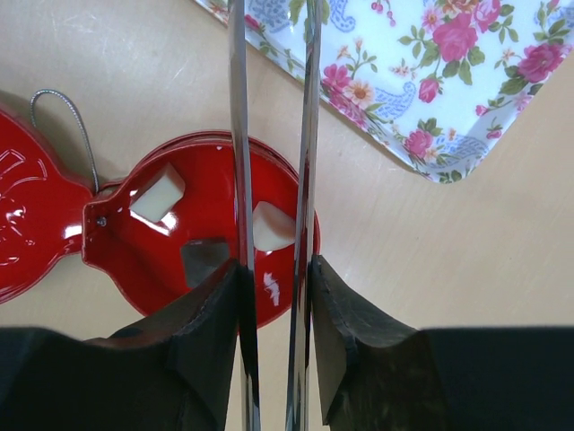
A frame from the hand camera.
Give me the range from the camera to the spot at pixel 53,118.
About 18.3 cm from the camera.
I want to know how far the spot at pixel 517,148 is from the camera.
Roughly 22.6 cm from the viewpoint.
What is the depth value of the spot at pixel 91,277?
It's roughly 21.1 cm from the lens.
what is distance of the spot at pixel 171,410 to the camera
Roughly 6.2 cm from the viewpoint.
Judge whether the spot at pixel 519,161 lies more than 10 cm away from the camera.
Yep.
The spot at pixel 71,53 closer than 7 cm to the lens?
Nope.
